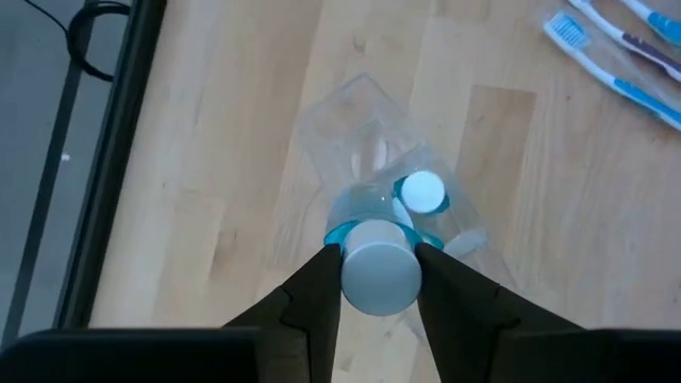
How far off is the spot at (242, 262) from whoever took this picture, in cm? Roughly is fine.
It's about 29 centimetres away.
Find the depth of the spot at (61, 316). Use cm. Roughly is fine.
Approximately 31 centimetres.
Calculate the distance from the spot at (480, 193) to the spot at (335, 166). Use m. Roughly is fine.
approx 0.11 metres
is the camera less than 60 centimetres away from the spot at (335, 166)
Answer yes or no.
Yes
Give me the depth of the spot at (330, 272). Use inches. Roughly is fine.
3 inches, roughly.
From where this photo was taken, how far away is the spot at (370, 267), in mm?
Somewhere near 90 millimetres.
